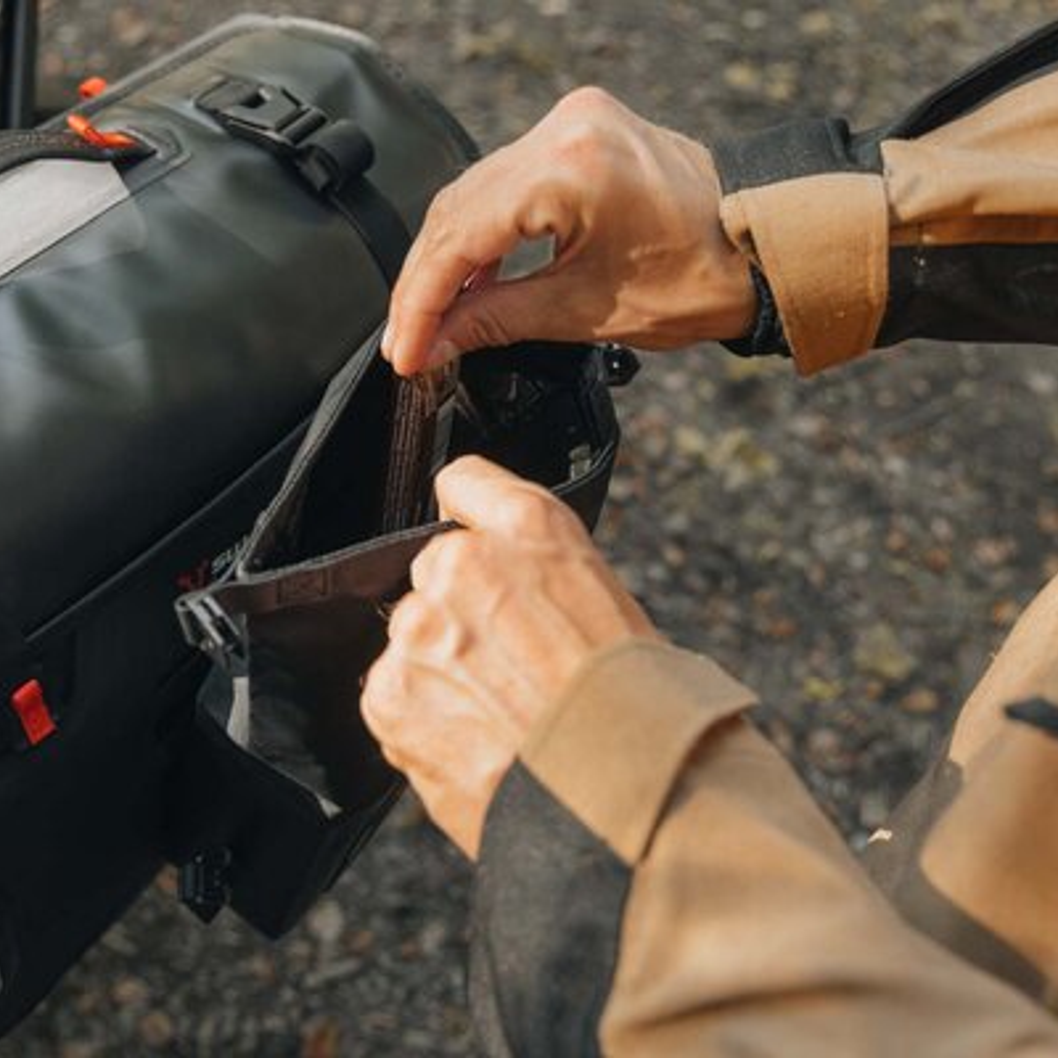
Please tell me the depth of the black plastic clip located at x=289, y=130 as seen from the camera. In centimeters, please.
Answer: The camera is 100.3 centimeters from the black plastic clip located at x=289, y=130.
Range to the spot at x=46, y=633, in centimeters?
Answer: That's 88.4 centimeters.
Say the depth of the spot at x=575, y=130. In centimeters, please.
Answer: That's 90.7 centimeters.
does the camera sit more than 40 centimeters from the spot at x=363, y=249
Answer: Yep.
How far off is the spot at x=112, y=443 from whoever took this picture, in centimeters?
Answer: It's about 90.5 centimeters away.
